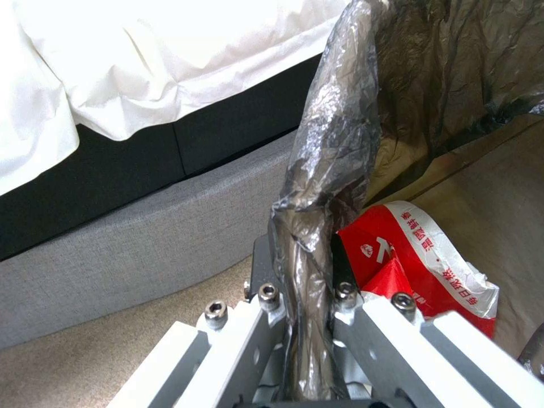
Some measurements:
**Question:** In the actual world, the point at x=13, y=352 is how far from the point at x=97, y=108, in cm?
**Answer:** 40.5 centimeters.

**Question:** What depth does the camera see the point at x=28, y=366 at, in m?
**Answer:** 0.433 meters.

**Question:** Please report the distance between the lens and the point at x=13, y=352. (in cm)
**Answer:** 44.7 centimeters.

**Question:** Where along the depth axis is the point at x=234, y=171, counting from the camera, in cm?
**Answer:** 40.6 centimeters.

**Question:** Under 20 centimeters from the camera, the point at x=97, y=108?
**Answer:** No.

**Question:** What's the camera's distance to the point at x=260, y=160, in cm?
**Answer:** 41.8 centimeters.

